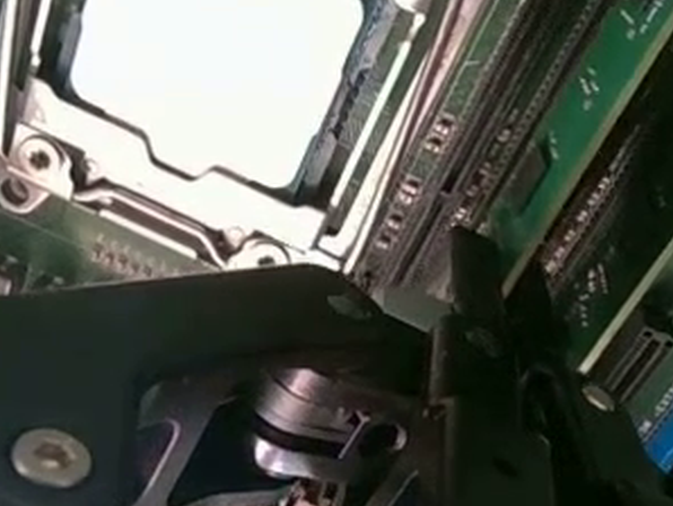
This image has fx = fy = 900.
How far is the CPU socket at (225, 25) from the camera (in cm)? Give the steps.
Actual span ≈ 8.0 cm
Opposite edges: (9, 10), (466, 43)
Span in the image = √((466 − 9)² + (43 − 10)²) = 458 px
Distance = focal length × actual span ÷ span in the image = 900 × 8.0 ÷ 458 = 15.7 cm
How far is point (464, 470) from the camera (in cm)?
9.1
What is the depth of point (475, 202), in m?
0.17
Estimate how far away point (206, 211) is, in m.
0.17
